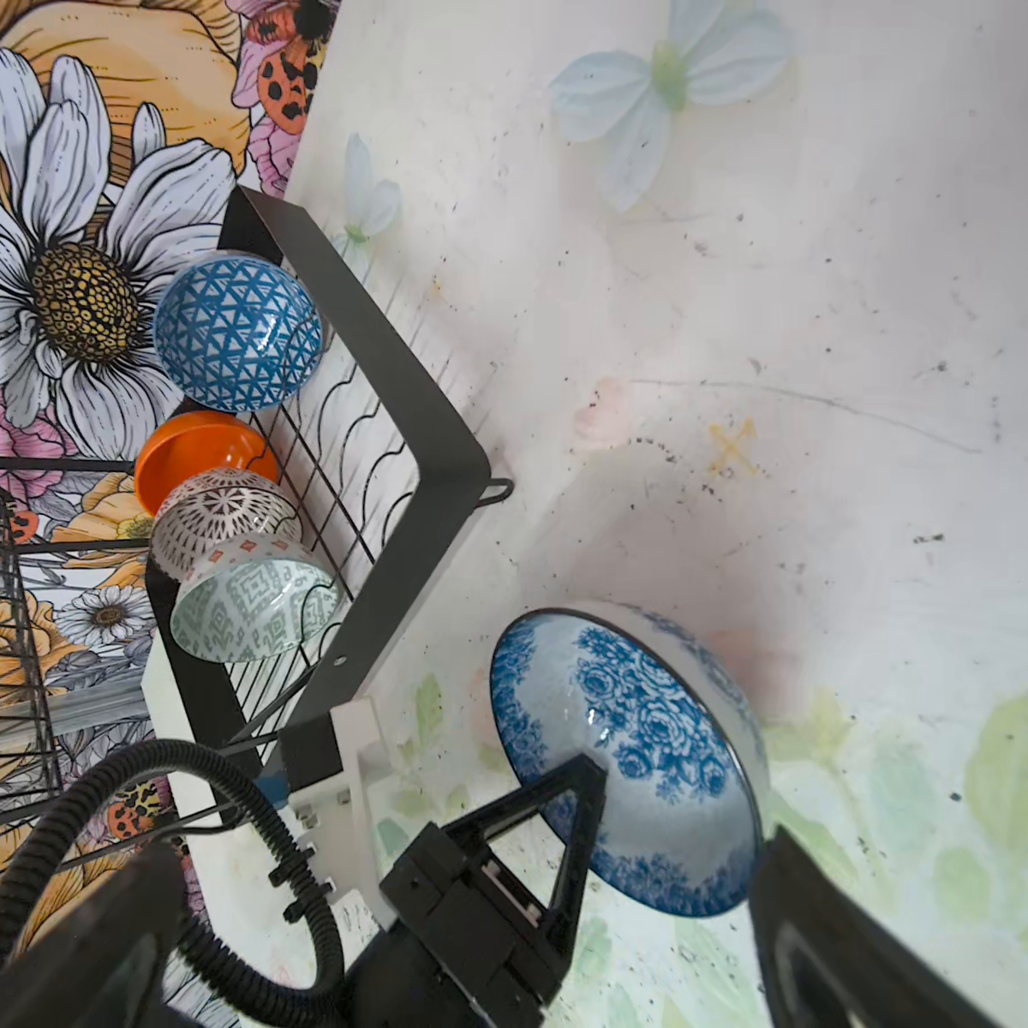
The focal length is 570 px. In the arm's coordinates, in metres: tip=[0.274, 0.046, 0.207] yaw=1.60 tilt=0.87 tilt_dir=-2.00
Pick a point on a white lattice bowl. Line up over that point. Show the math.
White lattice bowl: at (224, 505)
Where the gripper would land: (814, 638)
Error right in the picture ≈ -0.361 m
Error up in the picture ≈ 0.038 m
Picture right, in the arm's axes = (cos(yaw), sin(yaw)) = (cos(1.60), sin(1.60)) = (-0.029, 1.000)
Picture up, in the arm's axes = (-sin(yaw), cos(yaw)) = (-1.000, -0.029)
Move = error right * picture right + error up * picture up = -0.361 * (-0.029, 1.000) + 0.038 * (-1.000, -0.029) = (-0.028, -0.362) m
New position = tip + move = (0.274, 0.046) + (-0.028, -0.362) = (0.246, -0.316) m
Distance to move = sqrt((-0.028)^2 + (-0.362)^2) = 0.363 m
Lined up before moving (within 0.02 m)? 0.363 >= 0.02, so no
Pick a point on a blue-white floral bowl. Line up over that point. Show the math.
Blue-white floral bowl: at (607, 687)
Where the gripper would land: (814, 638)
Error right in the picture ≈ -0.073 m
Error up in the picture ≈ -0.031 m
Picture right, in the arm's axes = (cos(yaw), sin(yaw)) = (cos(1.60), sin(1.60)) = (-0.029, 1.000)
Picture up, in the arm's axes = (-sin(yaw), cos(yaw)) = (-1.000, -0.029)
Move = error right * picture right + error up * picture up = -0.073 * (-0.029, 1.000) + (-0.031) * (-1.000, -0.029) = (0.033, -0.072) m
New position = tip + move = (0.274, 0.046) + (0.033, -0.072) = (0.307, -0.026) m
Distance to move = sqrt(0.033^2 + (-0.072)^2) = 0.079 m
Lined up before moving (within 0.02 m)? 0.079 >= 0.02, so no
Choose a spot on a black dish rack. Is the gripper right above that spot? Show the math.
Black dish rack: at (344, 426)
Where the gripper would land: (814, 638)
Error right in the picture ≈ -0.301 m
Error up in the picture ≈ 0.091 m
Picture right, in the arm's axes = (cos(yaw), sin(yaw)) = (cos(1.60), sin(1.60)) = (-0.029, 1.000)
Picture up, in the arm's axes = (-sin(yaw), cos(yaw)) = (-1.000, -0.029)
Move = error right * picture right + error up * picture up = -0.301 * (-0.029, 1.000) + 0.091 * (-1.000, -0.029) = (-0.082, -0.304) m
New position = tip + move = (0.274, 0.046) + (-0.082, -0.304) = (0.192, -0.258) m
Distance to move = sqrt((-0.082)^2 + (-0.304)^2) = 0.315 m
Lined up (within 0.02 m)? 0.315 >= 0.02, so no
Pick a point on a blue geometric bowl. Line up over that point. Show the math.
Blue geometric bowl: at (236, 319)
Where the gripper would land: (814, 638)
Error right in the picture ≈ -0.351 m
Error up in the picture ≈ 0.161 m
Picture right, in the arm's axes = (cos(yaw), sin(yaw)) = (cos(1.60), sin(1.60)) = (-0.029, 1.000)
Picture up, in the arm's axes = (-sin(yaw), cos(yaw)) = (-1.000, -0.029)
Move = error right * picture right + error up * picture up = -0.351 * (-0.029, 1.000) + 0.161 * (-1.000, -0.029) = (-0.151, -0.356) m
New position = tip + move = (0.274, 0.046) + (-0.151, -0.356) = (0.123, -0.310) m
Distance to move = sqrt((-0.151)^2 + (-0.356)^2) = 0.387 m
Lined up before moving (within 0.02 m)? 0.387 >= 0.02, so no
